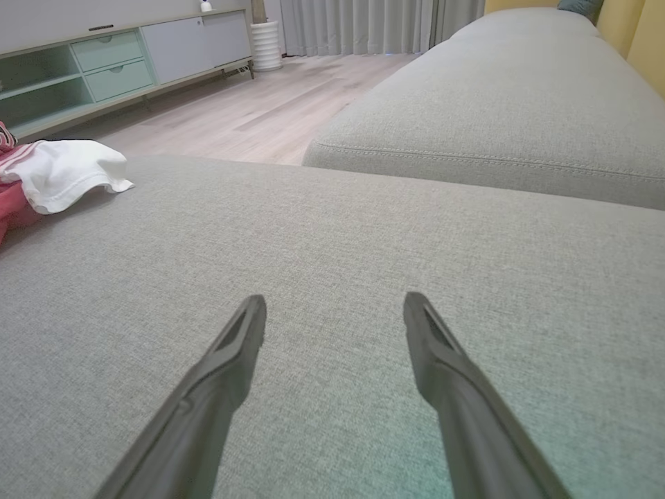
1. Is point [55, 66] further back in the scene than point [310, 73]? True or false?
False.
2. which is nearer, point [458, 68] or point [228, 300]
Point [228, 300].
3. Work out which of point [397, 35] and point [395, 160] is closer to the camera.
Point [395, 160].
4. Tell me how far into the scene point [519, 89] sits, measured from the camera.
Approx. 55.8cm.
5. Give the 3D distance separating point [395, 160] and point [55, 66].
Approx. 222.3cm.
